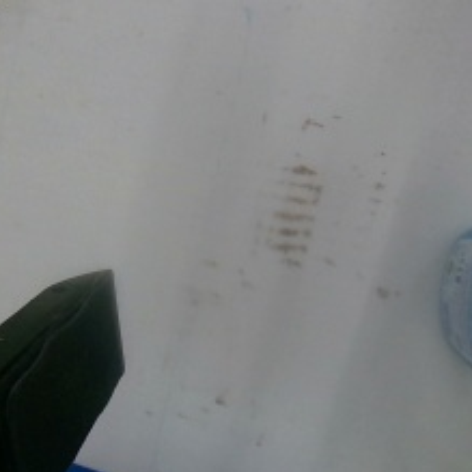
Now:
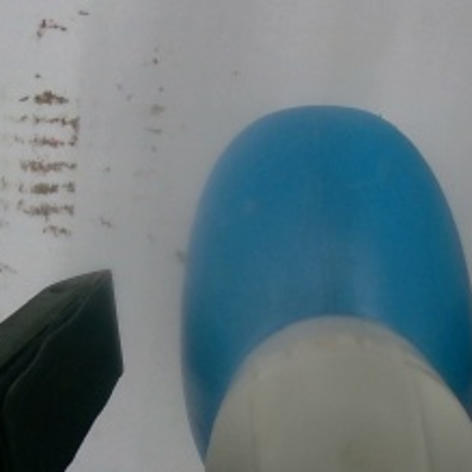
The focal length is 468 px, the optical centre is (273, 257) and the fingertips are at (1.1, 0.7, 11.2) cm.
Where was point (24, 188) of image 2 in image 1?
[273, 230]
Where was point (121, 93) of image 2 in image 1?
[355, 172]
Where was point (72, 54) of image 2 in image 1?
[324, 143]
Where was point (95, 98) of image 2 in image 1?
[336, 173]
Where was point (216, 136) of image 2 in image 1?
[419, 209]
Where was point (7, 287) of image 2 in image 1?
[246, 299]
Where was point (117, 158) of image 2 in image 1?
[345, 216]
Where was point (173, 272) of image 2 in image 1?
[374, 303]
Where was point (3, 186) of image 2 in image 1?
[258, 226]
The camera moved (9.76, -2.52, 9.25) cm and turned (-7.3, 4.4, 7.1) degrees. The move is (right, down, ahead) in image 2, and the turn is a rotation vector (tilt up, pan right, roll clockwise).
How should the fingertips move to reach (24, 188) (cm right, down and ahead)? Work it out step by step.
In image 1: (273, 230)
Lens distortion: small
Without the rotation = (273, 230) rotated by (7.3, -4.4, -7.1) degrees = (230, 172)
Parallax in x = 230 - 24 = 206 px
Pixels from centre = 230 - 273 = -43 px
Depth = (focal length · move right - pixels from centre · move ahead) / parallax = (468 · 9.76 - (-43) · 9.25) / 206 = (4567.68 - (-397.75)) / 206 = 4965.43 / 206 = 24.1 cm
Right of the camera = (x - centre x) · depth / focal length = (24 - 273) · 24.1 / 468 = -12.8 cm
Down from the camera = (y - centre y) · depth / focal length = (188 - 257) · 24.1 / 468 = -3.6 cm
From the fingertips = (right, down, depth) - fingertips = (-12.8, -3.6, 24.1) - (1.1, 0.7, 11.2) = (-13.9, -4.3, 12.9) cm
Would closing now pinch that exact spot? no
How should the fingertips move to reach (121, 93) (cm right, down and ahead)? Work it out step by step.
In image 1: (355, 172)
Lens distortion: small
Without the rotation = (355, 172) rotated by (7.3, -4.4, -7.1) degrees = (305, 102)
Parallax in x = 305 - 121 = 184 px
Pixels from centre = 305 - 273 = 32 px
Depth = (focal length · move right - pixels from centre · move ahead) / parallax = (468 · 9.76 - 32 · 9.25) / 184 = (4567.68 - 296) / 184 = 4271.68 / 184 = 23.2 cm
Right of the camera = (x - centre x) · depth / focal length = (121 - 273) · 23.2 / 468 = -7.5 cm
Down from the camera = (y - centre y) · depth / focal length = (93 - 257) · 23.2 / 468 = -8.1 cm
From the fingertips = (right, down, depth) - fingertips = (-7.5, -8.1, 23.2) - (1.1, 0.7, 11.2) = (-8.6, -8.8, 12.0) cm
Would closing now pinch that exact spot? no
